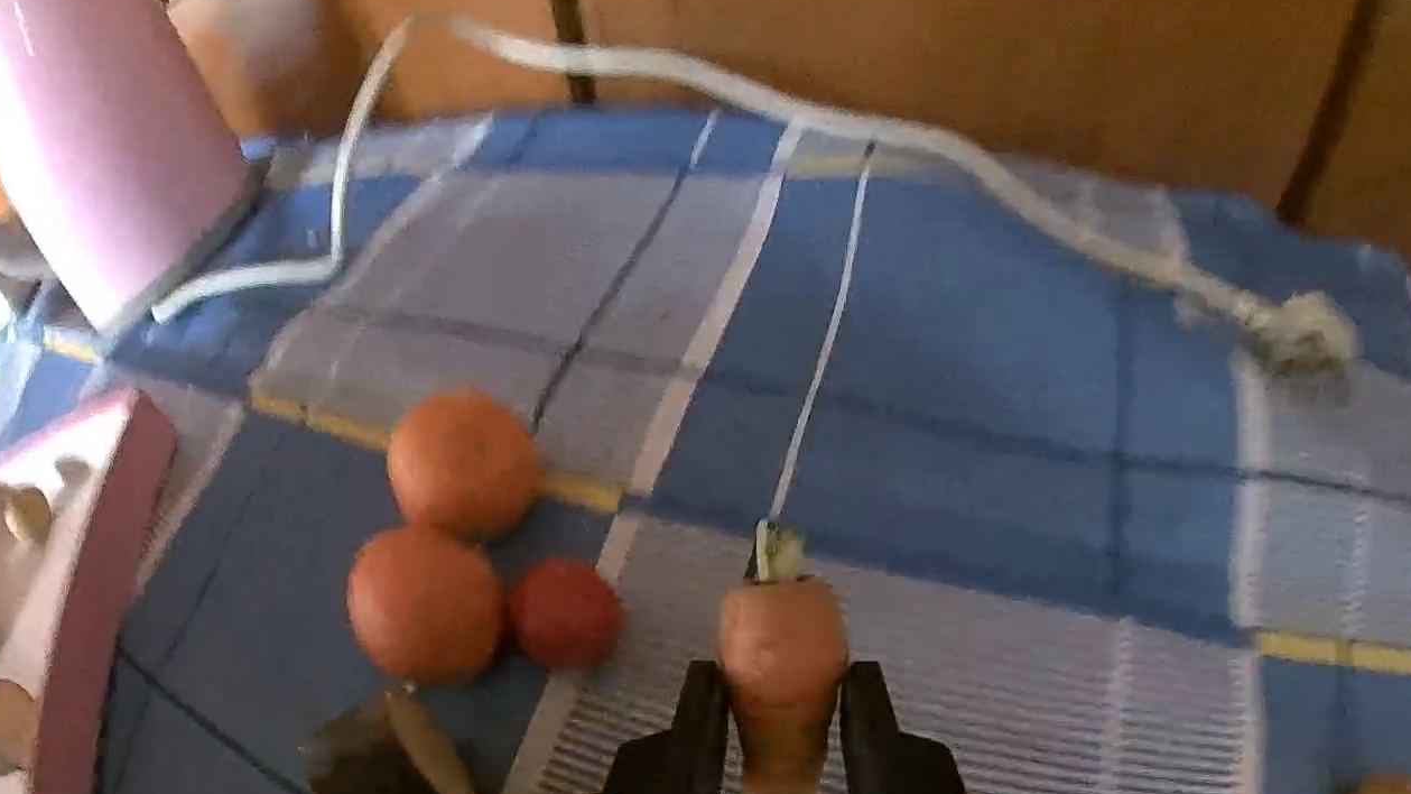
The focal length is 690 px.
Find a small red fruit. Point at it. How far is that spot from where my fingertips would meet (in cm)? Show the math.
Where the fingertips would meet: pixel (787, 687), depth ≈ 12.9 cm
Small red fruit: pixel (565, 614), depth ≈ 14.6 cm
Ahead = object depth − fingertip depth = 14.6 − 12.9 = 1.7 cm
Right of the fingertips ≈ -4.9 cm
Down from the fingertips ≈ -1.1 cm
Distance = √(ahead² + right² + down²) = √(1.7² + (-4.9)² + (-1.1)²) = 5.3 cm
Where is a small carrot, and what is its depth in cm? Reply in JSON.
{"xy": [781, 681], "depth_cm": 10.6}
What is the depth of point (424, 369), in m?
0.211
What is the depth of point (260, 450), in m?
0.193
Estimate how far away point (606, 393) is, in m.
0.204
